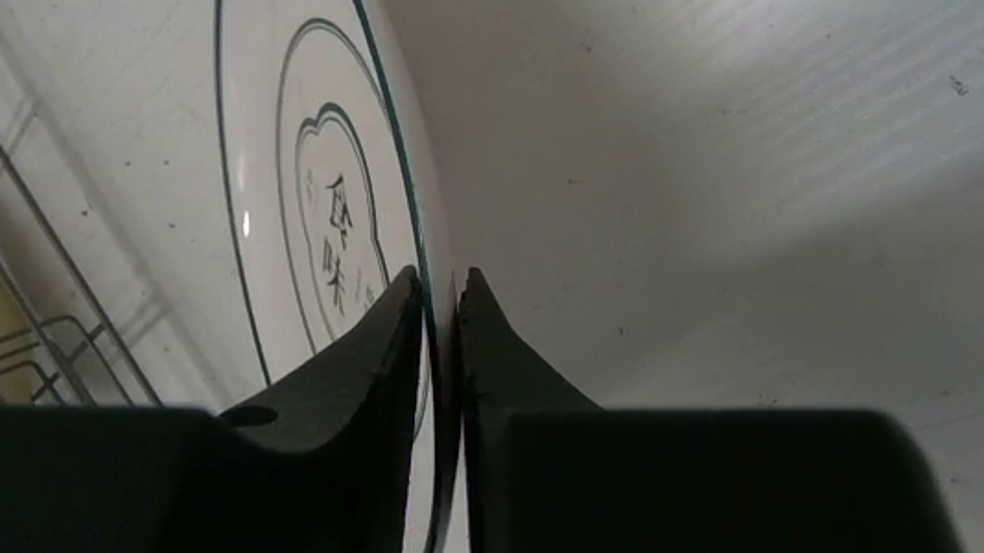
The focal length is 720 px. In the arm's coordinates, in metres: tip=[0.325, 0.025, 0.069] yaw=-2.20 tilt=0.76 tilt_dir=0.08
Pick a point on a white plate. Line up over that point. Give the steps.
White plate: pixel (332, 190)
Going straight down, the gripper lands at: (560, 210)
Gap right in the image ≈ -0.072 m
Gap up in the image ≈ -0.004 m
Image right, in the arm's axes = (cos(yaw), sin(yaw)) = (cos(-2.20), sin(-2.20)) = (-0.589, -0.808)
Image up, in the arm's axes = (-sin(yaw), cos(yaw)) = (0.808, -0.589)
Move = gap right × image right + gap up × image up = -0.072 × (-0.589, -0.808) + (-0.004) × (0.808, -0.589) = (0.039, 0.061) m
Target = tip + move = (0.325, 0.025) + (0.039, 0.061) = (0.364, 0.086) m
Distance to move = √(0.039² + 0.061²) = 0.072 m
Lined up to begin with (within 0.02 m)? 0.072 ≥ 0.02, so no
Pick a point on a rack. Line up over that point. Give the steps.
Rack: pixel (70, 356)
Going straight down, the gripper lands at: (560, 210)
Gap right in the image ≈ -0.263 m
Gap up in the image ≈ -0.128 m
Image right, in the arm's axes = (cos(yaw), sin(yaw)) = (cos(-2.20), sin(-2.20)) = (-0.589, -0.808)
Image up, in the arm's axes = (-sin(yaw), cos(yaw)) = (0.808, -0.589)
Move = gap right × image right + gap up × image up = -0.263 × (-0.589, -0.808) + (-0.128) × (0.808, -0.589) = (0.051, 0.288) m
Target = tip + move = (0.325, 0.025) + (0.051, 0.288) = (0.376, 0.313) m
Distance to move = √(0.051² + 0.288²) = 0.292 m
Lined up to begin with (within 0.02 m)? 0.292 ≥ 0.02, so no
